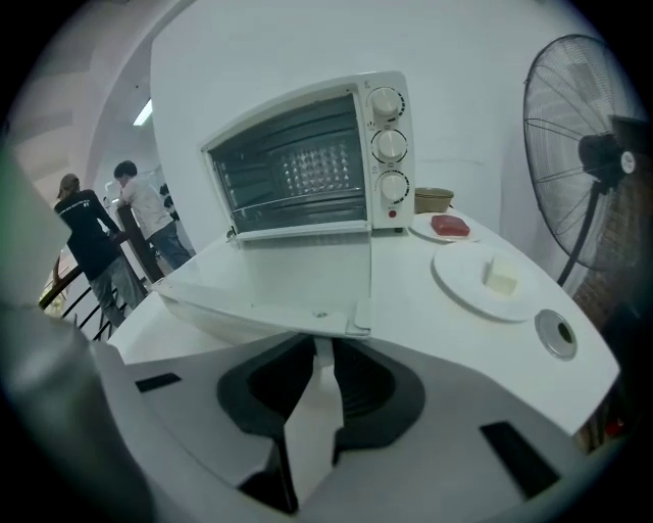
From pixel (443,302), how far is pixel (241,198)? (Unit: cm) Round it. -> 43 cm or so.
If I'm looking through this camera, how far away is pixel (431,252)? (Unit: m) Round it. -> I'd estimate 0.21 m.
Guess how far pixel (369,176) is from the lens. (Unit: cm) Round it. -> Depth: 22 cm.
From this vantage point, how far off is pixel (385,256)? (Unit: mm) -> Estimated at 228 mm.
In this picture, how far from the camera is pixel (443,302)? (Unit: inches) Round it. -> Pixel (443,302) sits about 5 in away.
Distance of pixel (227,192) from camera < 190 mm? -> no
